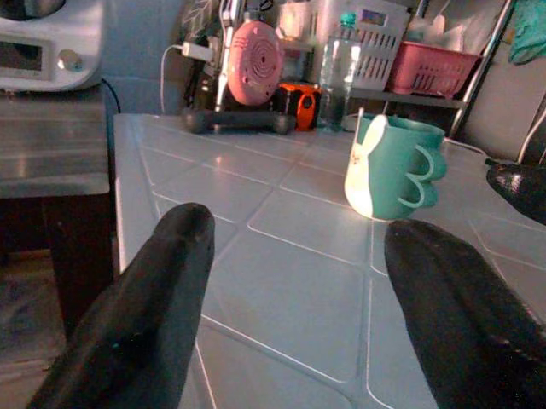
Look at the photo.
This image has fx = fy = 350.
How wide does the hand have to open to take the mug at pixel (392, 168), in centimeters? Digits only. 8.9
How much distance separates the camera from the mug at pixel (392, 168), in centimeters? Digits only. 31.3
